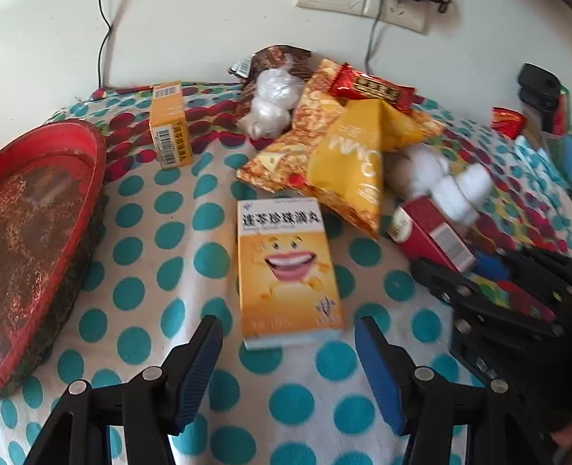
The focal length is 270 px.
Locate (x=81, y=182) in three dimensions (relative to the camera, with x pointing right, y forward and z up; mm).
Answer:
(-202, 209, 52)

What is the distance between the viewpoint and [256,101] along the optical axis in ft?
0.757

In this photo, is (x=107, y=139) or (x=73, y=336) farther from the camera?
(x=107, y=139)

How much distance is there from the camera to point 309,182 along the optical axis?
18.0 cm

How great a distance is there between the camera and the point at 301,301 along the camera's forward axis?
132 mm

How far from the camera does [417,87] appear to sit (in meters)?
0.336

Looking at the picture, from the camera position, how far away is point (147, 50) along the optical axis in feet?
0.926

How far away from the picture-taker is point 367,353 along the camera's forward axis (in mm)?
93

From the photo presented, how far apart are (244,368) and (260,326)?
0.033 meters

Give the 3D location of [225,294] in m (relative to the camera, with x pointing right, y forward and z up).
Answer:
(-0.037, 0.159, -0.037)

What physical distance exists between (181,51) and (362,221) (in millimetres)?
334

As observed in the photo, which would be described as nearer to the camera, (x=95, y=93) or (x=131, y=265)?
(x=131, y=265)

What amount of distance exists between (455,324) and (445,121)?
13.54 inches

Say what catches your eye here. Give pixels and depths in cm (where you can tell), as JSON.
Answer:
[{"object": "yellow box", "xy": [286, 269], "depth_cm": 14.1}, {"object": "red tray", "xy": [23, 247]}]

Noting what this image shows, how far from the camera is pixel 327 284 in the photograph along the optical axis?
5.43 inches

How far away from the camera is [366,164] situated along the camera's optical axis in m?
0.159

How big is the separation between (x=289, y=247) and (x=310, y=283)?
0.075ft
